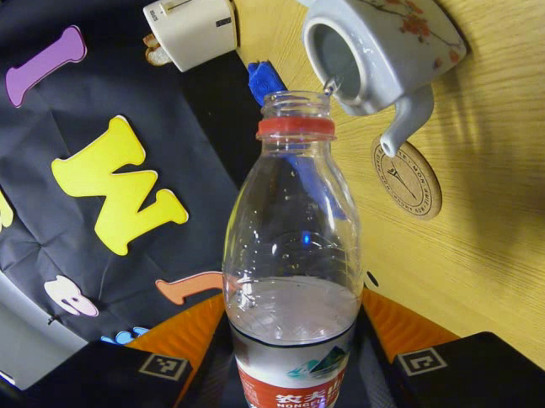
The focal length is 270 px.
farther from viewpoint the spot at (362, 329) vs the spot at (130, 23) ... spot at (130, 23)
camera depth of the spot at (190, 209) (cm) ... 66
camera-to-spot at (374, 372) distance (cm) ... 8
estimated depth of the spot at (262, 194) (cm) ... 10
